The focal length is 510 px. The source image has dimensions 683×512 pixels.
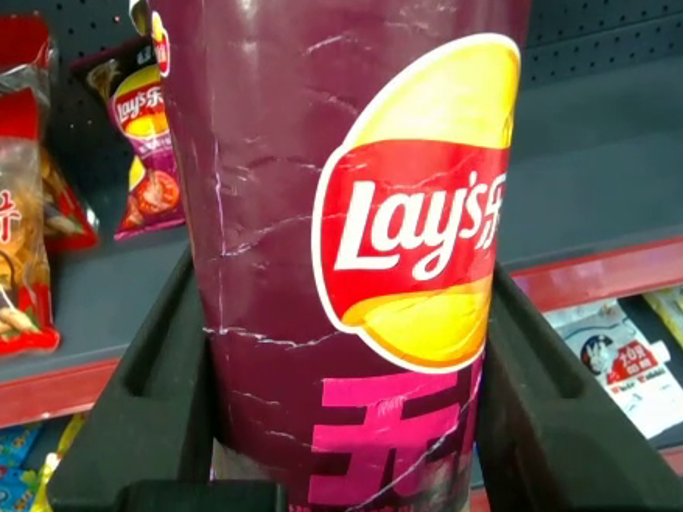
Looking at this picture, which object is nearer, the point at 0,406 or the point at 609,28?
the point at 0,406

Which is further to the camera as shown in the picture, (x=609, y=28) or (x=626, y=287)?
(x=609, y=28)

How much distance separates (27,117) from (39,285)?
17.1 cm

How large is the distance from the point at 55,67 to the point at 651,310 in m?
0.888

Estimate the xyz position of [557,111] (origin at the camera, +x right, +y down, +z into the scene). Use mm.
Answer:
(240, -161, 583)

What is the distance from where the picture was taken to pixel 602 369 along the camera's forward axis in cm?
73.8

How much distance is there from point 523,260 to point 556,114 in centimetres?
26.1

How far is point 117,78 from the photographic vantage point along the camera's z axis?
1.618 feet

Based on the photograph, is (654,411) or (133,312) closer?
(133,312)

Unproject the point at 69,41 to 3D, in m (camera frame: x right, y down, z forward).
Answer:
(-0.291, -0.230, 0.514)

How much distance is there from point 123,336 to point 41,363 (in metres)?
0.070

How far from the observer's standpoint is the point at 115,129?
1.860 ft

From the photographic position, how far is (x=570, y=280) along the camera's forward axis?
0.390m

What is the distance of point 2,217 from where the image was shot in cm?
42.4

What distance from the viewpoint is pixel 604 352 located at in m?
0.758

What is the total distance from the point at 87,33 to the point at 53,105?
0.299 ft

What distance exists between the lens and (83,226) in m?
0.515

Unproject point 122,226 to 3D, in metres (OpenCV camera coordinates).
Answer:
(-0.230, -0.031, 0.509)

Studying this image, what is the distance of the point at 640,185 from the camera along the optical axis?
45.4 centimetres

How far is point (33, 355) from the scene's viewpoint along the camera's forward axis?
396 mm

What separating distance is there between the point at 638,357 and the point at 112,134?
772 millimetres
